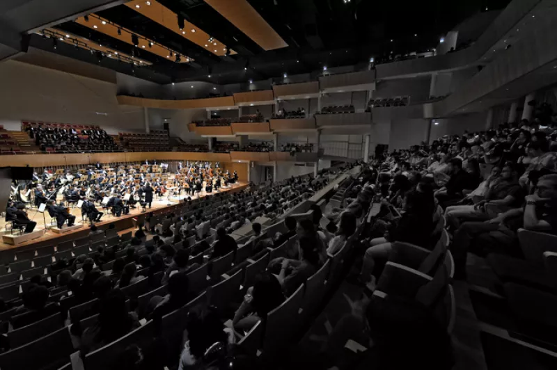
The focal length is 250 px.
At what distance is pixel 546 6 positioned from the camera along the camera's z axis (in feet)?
21.4

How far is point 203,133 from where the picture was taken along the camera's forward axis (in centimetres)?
1988

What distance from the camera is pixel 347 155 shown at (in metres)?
18.0

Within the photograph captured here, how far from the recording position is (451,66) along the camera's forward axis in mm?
12102

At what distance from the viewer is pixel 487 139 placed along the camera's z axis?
5699 millimetres

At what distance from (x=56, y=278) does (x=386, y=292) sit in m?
4.44

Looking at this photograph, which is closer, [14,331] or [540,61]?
[14,331]

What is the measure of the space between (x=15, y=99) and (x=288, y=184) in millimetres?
15978

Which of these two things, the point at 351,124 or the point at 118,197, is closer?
the point at 118,197

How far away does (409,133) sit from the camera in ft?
49.0

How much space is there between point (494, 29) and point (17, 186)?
18759 mm

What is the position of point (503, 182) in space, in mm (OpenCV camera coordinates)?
(2287, -25, 2518)

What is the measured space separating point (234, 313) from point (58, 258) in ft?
16.1

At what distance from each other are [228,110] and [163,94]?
596 centimetres

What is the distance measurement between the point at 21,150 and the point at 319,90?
16.2 metres

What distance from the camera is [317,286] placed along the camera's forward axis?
1.92m

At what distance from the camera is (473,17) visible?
1201cm

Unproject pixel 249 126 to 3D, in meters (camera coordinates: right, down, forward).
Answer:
(-2.06, -4.14, 17.62)

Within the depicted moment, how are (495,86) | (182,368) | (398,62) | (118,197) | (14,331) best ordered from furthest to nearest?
1. (398,62)
2. (118,197)
3. (495,86)
4. (14,331)
5. (182,368)

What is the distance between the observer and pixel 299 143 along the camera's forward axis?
19297 millimetres

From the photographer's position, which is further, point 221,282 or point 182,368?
point 221,282

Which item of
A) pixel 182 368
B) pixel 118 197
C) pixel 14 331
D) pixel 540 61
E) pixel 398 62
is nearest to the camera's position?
pixel 182 368

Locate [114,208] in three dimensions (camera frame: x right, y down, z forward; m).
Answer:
(-6.20, 0.91, 9.34)
